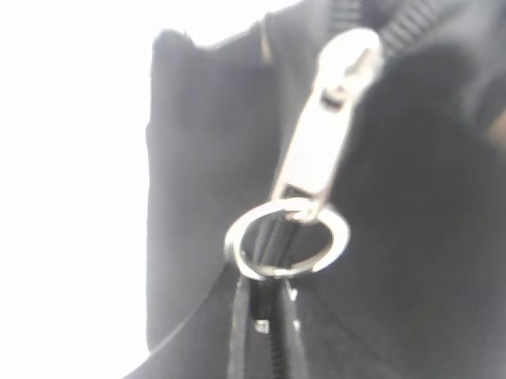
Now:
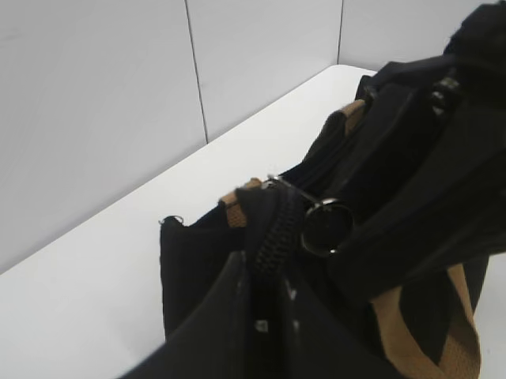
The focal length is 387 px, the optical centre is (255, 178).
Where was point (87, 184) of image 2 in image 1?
out of view
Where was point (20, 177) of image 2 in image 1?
out of view
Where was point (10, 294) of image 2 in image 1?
out of view
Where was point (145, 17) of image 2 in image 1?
out of view
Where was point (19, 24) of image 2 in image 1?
out of view
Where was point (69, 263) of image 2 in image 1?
out of view
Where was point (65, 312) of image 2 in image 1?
out of view
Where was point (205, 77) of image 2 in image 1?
out of view
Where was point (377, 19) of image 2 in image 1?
out of view
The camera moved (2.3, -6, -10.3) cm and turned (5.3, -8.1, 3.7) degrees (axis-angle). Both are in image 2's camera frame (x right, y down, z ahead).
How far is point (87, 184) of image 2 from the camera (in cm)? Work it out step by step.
Match in image 1: out of view, so can't triangulate
Depth by eye ≈ 48.6 cm
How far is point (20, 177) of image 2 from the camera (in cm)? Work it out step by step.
Match in image 1: out of view, so can't triangulate
Depth by eye ≈ 42.3 cm
